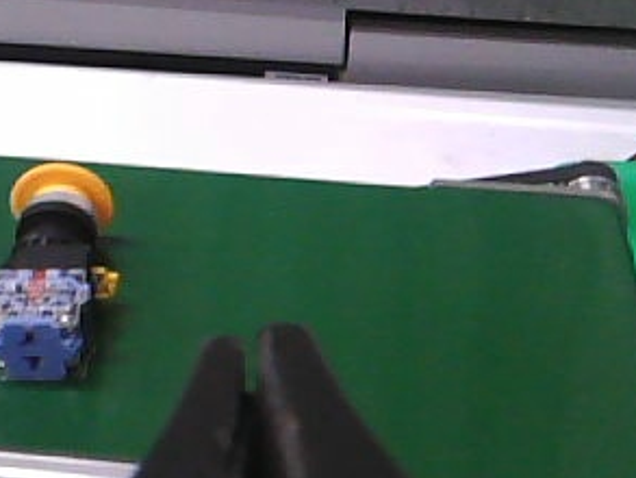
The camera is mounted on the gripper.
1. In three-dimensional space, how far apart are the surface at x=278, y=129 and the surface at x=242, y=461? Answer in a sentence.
Measured in 3D, the distance from the surface at x=278, y=129 to the surface at x=242, y=461 is 514 millimeters.
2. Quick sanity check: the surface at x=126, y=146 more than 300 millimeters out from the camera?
Yes.
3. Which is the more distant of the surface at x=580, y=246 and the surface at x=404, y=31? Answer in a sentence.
Comparing how far the surface at x=580, y=246 and the surface at x=404, y=31 are from the camera, the farther is the surface at x=404, y=31.
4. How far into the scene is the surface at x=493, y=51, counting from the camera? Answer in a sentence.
Looking through the camera, the surface at x=493, y=51 is about 619 millimeters away.
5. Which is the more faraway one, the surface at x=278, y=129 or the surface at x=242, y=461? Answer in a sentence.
In terms of distance to the camera, between the surface at x=278, y=129 and the surface at x=242, y=461 the larger belongs to the surface at x=278, y=129.
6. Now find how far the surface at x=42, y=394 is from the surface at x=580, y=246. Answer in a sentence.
From the surface at x=580, y=246 to the surface at x=42, y=394 it is 210 millimeters.
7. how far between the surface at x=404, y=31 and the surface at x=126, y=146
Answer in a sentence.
The Euclidean distance from the surface at x=404, y=31 to the surface at x=126, y=146 measures 174 millimeters.
